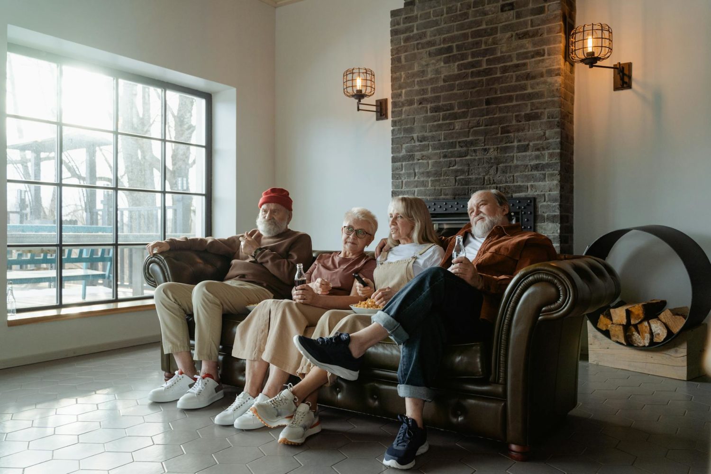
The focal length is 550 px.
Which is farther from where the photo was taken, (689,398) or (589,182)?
(589,182)

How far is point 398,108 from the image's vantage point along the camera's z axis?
4836 mm

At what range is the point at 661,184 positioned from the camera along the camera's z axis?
392 centimetres

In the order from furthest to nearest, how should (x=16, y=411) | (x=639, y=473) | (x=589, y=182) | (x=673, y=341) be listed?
(x=589, y=182) → (x=673, y=341) → (x=16, y=411) → (x=639, y=473)

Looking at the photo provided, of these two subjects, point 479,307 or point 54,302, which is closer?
point 479,307

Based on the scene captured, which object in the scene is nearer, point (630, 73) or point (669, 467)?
point (669, 467)

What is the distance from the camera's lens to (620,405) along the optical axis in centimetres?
287

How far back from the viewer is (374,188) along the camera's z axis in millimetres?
5230

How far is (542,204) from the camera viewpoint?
411 centimetres

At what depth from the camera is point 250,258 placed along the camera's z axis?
3459mm

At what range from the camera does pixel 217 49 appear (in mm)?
5219

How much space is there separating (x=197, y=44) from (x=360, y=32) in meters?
1.53

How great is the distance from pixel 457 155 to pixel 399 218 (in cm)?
181

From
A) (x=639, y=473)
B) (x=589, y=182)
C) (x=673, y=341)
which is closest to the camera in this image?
(x=639, y=473)

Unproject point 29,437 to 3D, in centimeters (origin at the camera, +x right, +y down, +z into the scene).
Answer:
(-140, 86, 237)

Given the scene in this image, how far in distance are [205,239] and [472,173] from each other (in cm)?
214

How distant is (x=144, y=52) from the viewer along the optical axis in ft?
15.0

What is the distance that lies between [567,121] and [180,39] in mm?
3321

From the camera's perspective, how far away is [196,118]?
5496 millimetres

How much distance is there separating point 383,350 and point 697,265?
90.4 inches

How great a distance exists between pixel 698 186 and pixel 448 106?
190cm

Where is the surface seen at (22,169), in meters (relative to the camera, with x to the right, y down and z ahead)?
(-2.44, -0.50, 4.07)

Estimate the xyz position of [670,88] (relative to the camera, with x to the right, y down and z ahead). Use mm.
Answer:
(2208, -1038, 3881)
